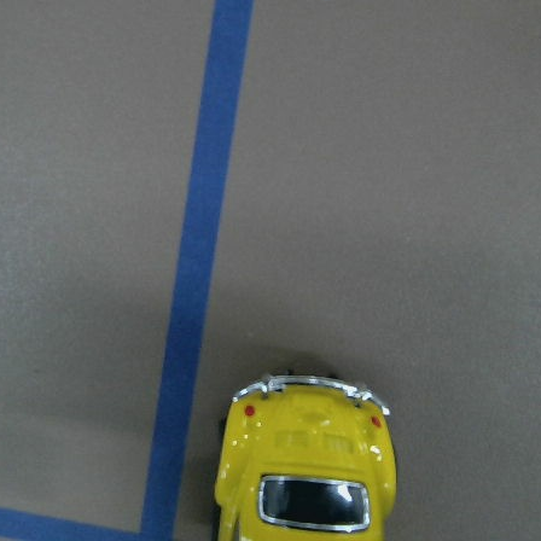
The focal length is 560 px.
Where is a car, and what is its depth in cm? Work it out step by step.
Location: (307, 473)
Edges: (220, 458), (394, 458)
Apparent size = 394 − 220 = 174 px
Physical size ≈ 4.4 cm
Distance from the camera = focal length × physical size / apparent size = 560 × 4.4 / 174 = 14.2 cm
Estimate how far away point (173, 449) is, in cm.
16.8
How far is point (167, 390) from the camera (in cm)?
16.5
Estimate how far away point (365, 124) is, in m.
0.15
